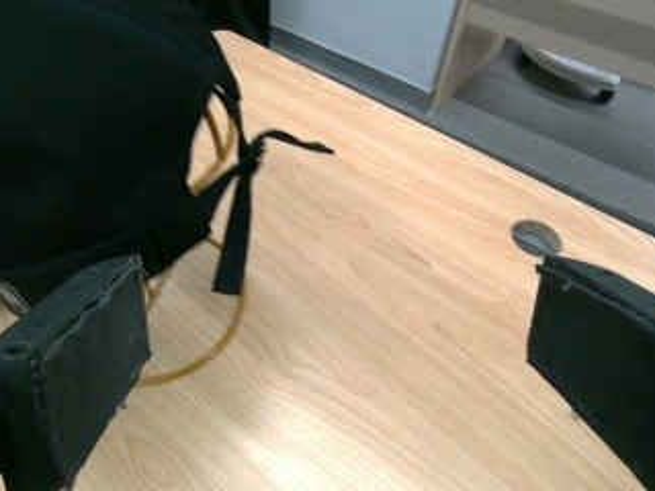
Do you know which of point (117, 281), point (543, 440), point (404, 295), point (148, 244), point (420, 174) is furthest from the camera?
point (420, 174)

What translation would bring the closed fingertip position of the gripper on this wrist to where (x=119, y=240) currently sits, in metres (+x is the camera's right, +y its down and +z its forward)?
(-0.089, -0.009, 0.069)

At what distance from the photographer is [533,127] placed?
1.612 metres

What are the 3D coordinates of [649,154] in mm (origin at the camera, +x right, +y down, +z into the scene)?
(1088, -309, 1566)

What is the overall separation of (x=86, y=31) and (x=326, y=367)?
27.3cm

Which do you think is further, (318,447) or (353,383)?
(353,383)

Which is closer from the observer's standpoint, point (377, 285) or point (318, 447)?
point (318, 447)

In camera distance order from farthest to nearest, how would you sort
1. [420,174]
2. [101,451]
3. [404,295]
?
[420,174] > [404,295] > [101,451]

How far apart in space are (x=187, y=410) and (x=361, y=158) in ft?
1.068

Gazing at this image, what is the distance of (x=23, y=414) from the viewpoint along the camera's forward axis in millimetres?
58

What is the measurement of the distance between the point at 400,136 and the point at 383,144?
2.9 centimetres

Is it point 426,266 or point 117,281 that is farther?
point 426,266

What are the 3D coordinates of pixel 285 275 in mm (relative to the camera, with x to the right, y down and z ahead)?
(-38, 27, 401)

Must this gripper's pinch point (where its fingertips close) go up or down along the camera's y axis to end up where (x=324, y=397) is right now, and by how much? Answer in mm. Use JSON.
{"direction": "down", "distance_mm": 108}

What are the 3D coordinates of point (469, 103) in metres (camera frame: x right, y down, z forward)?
(0.526, -0.530, 1.686)

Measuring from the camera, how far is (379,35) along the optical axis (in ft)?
5.089

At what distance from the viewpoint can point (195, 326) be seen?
0.361 m

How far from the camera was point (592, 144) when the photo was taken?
158.0 centimetres

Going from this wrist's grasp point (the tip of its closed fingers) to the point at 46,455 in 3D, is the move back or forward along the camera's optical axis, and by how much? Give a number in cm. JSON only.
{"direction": "back", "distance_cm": 5.3}

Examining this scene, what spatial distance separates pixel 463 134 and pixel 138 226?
60.17 inches

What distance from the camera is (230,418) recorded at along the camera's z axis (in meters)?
0.318

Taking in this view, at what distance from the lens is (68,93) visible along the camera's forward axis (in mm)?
158

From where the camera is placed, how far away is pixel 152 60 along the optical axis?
17.5 cm

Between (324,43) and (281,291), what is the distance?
155.5 cm

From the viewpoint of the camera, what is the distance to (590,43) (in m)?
1.239

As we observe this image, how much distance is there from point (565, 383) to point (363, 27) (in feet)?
5.525

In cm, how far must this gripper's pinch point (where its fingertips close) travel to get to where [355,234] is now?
32.8
